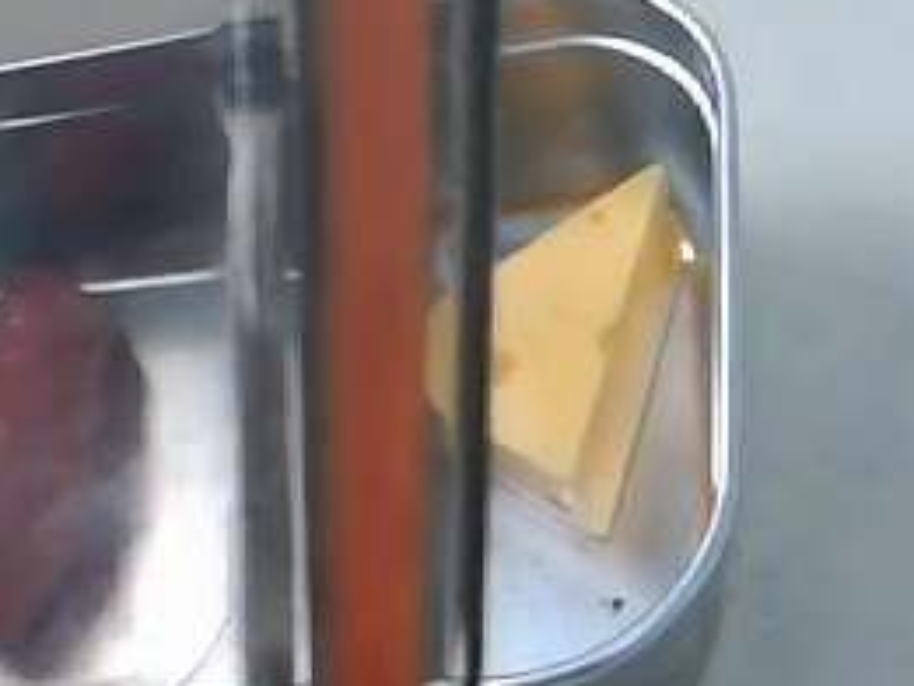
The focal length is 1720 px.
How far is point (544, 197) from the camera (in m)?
0.38
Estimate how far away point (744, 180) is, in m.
0.38
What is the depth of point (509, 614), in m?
0.35
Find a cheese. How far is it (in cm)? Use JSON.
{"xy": [579, 320], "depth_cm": 33.2}
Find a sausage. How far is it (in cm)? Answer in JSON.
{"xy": [33, 530], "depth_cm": 38.0}
